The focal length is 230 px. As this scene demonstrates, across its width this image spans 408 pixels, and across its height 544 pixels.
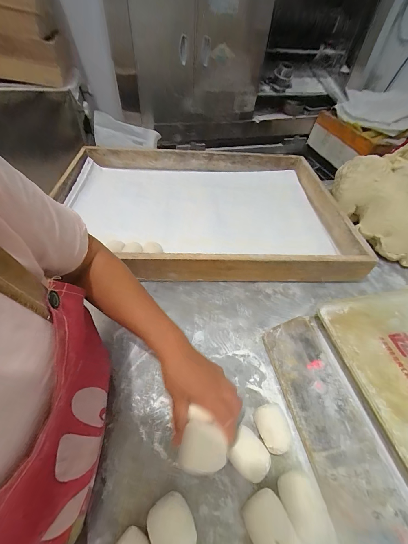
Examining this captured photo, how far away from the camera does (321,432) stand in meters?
0.35

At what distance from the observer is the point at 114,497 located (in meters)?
0.31

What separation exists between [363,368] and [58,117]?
1.49m

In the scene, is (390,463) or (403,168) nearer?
(390,463)

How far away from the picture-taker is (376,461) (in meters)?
0.30

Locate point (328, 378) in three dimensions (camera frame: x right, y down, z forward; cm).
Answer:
(19.6, 16.7, 36.7)

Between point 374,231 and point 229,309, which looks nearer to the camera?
point 229,309

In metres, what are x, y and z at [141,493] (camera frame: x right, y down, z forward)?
(-0.085, 0.299, 0.316)

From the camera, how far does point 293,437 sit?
365 millimetres

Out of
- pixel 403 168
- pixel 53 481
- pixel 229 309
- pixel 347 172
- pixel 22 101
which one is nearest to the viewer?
pixel 53 481

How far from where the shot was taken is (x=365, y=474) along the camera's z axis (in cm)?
30.2

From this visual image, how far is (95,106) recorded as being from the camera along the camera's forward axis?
4.834 feet

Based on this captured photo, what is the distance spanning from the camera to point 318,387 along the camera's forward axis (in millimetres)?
372

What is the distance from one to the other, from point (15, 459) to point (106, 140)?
57.98 inches

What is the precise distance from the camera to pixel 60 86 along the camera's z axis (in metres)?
1.09

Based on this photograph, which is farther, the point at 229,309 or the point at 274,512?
the point at 229,309

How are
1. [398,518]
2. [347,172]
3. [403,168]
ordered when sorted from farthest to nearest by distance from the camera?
[347,172], [403,168], [398,518]

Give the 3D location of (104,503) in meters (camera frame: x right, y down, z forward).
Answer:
(-0.130, 0.304, 0.307)

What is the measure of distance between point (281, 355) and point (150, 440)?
256mm

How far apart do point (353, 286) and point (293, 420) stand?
0.39m

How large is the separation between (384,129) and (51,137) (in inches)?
70.47

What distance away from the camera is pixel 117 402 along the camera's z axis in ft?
1.26

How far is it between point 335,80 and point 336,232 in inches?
59.72
